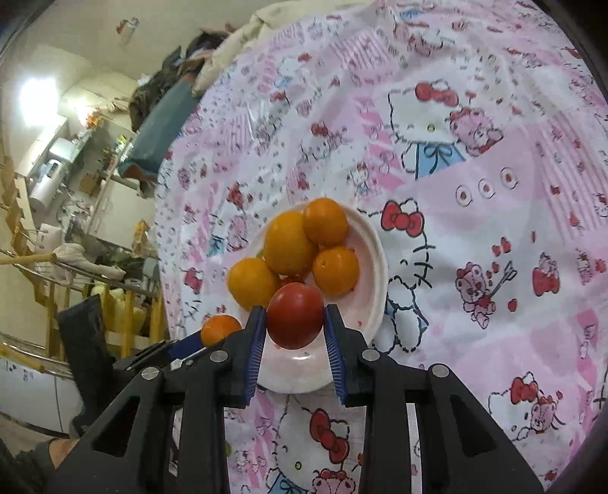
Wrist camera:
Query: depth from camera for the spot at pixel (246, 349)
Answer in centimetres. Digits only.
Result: 8.3
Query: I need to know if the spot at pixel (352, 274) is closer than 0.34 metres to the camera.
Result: Yes.
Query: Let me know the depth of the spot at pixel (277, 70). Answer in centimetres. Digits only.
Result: 39.1
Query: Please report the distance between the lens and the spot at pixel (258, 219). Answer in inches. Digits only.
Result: 12.3
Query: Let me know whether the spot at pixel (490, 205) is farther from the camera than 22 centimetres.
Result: No.
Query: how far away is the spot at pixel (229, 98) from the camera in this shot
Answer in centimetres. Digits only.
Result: 48.8
